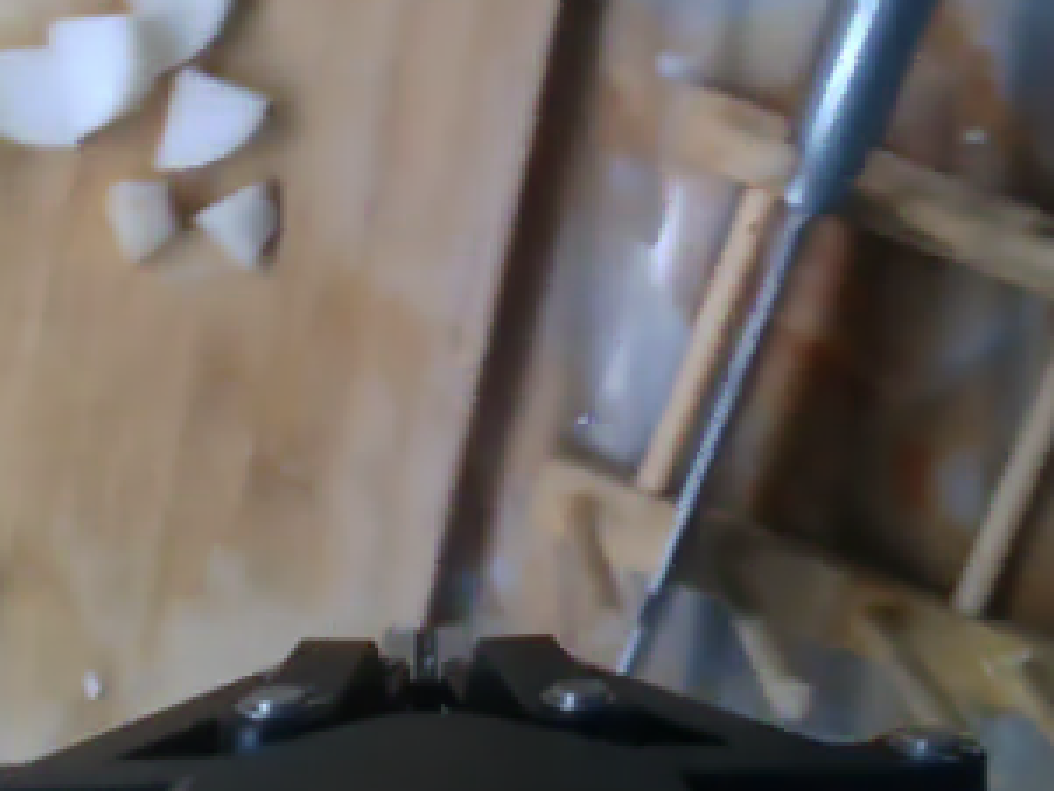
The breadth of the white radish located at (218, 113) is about 2.1 cm.
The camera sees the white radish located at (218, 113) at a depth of 40.9 cm.
